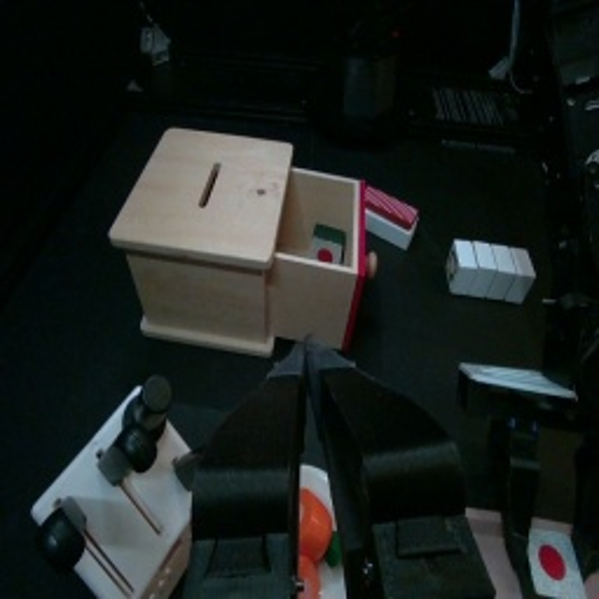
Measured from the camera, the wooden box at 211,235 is 368 mm away.
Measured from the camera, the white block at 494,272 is 478 mm away.
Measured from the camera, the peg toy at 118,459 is 232 mm away.
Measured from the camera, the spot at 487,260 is 482 mm away.
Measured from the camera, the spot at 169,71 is 803 mm away.
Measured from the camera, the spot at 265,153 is 440 mm away.
